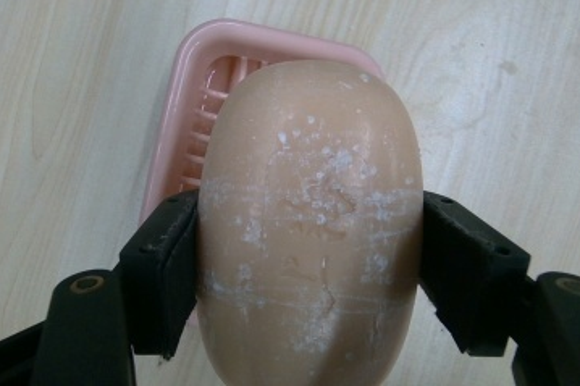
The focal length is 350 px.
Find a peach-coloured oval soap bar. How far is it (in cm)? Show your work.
Position in the image: (311, 197)
Endpoints: (200, 222), (420, 225)
Span in pixels = √((420 − 200)² + (225 − 222)²) = 220 px
Physical span ≈ 5.1 cm
Distance = focal length × physical span / span in pixels = 350 × 5.1 / 220 = 8.1 cm
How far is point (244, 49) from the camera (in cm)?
14.2
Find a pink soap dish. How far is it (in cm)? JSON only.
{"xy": [228, 47], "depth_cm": 14.2}
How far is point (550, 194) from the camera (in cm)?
16.7
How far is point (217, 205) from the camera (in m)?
0.079
